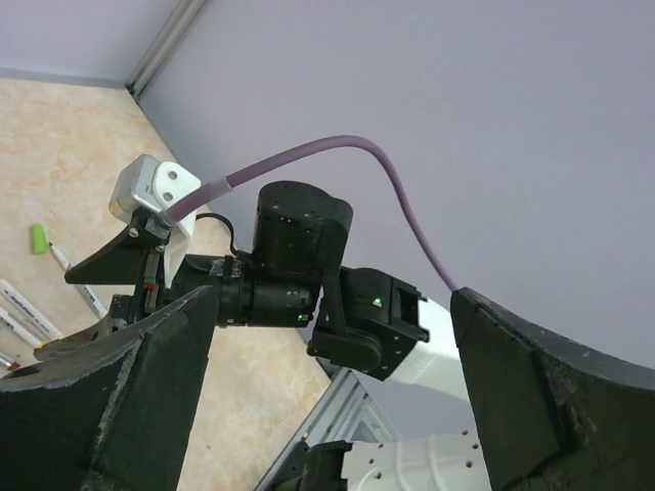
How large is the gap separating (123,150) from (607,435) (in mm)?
778

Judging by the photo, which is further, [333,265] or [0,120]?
[0,120]

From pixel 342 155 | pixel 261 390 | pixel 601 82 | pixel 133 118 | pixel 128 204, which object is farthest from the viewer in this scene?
pixel 133 118

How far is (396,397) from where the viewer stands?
799 millimetres

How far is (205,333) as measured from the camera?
13.7 cm

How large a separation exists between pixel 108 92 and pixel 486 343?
2.768 feet

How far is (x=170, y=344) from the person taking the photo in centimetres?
10.8

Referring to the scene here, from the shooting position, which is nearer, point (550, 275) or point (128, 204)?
point (128, 204)

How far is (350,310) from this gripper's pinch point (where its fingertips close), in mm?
160

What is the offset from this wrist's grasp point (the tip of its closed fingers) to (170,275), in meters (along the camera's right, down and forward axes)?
(-0.110, 0.001, 0.120)

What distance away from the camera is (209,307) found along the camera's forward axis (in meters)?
0.142

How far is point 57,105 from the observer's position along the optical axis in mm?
640

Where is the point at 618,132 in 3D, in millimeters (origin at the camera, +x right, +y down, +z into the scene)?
(388, -154, 536)

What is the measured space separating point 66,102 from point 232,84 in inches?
10.99

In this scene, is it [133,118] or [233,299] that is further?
[133,118]

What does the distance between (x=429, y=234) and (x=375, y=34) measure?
0.334m

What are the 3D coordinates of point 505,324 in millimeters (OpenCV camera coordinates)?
(45, 21, 104)

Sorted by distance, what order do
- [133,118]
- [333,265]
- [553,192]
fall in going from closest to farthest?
[333,265]
[553,192]
[133,118]

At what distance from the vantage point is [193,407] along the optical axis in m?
0.126

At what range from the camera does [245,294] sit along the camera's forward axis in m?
0.306

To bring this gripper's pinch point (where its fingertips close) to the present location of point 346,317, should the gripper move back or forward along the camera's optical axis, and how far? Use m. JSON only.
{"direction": "forward", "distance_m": 0.155}

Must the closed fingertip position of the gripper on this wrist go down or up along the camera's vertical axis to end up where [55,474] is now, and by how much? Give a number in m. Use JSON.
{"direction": "down", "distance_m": 0.020}

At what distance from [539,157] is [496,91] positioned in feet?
0.377

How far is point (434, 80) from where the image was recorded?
2.007 ft

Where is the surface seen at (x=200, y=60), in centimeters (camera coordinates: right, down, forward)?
(-25.6, -35.7, 76.5)

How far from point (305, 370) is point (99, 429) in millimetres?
690

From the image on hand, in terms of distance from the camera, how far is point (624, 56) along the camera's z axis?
51.2 centimetres
